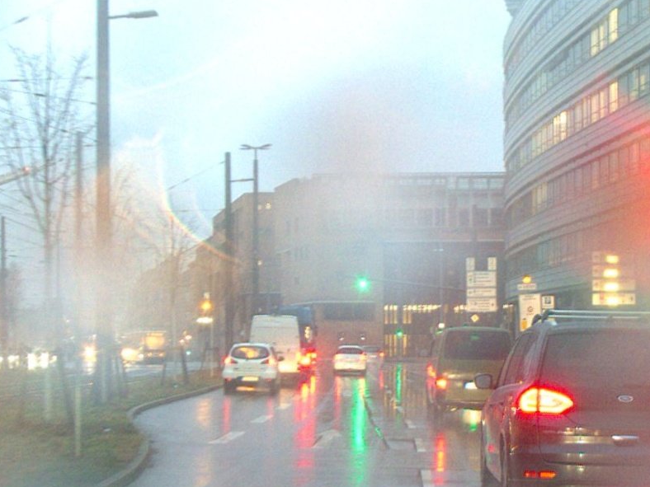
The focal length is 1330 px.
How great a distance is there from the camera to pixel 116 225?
33.1 metres

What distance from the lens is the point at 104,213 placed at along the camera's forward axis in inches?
1183

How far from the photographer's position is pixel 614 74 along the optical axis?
184ft

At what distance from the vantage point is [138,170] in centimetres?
3331

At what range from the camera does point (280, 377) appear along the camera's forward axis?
42.1 metres

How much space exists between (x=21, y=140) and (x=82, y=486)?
9943mm

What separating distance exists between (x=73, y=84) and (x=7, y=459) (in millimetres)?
7512

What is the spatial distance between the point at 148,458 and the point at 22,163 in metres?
7.04

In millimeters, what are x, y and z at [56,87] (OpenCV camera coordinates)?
(-4313, -2376, 21523)

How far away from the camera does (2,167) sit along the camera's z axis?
21125mm

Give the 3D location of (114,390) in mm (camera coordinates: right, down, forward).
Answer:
(-4736, 3141, 29734)

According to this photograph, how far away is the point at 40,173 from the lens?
21.1m

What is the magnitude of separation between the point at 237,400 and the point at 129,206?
9.88 meters

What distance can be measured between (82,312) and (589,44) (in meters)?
43.9

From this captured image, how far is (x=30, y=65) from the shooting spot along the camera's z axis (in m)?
21.3

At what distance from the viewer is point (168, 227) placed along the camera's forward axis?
4469 centimetres

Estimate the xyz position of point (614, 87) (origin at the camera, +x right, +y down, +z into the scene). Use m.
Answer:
(12.05, -6.16, 56.04)

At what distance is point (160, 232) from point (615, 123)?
857 inches
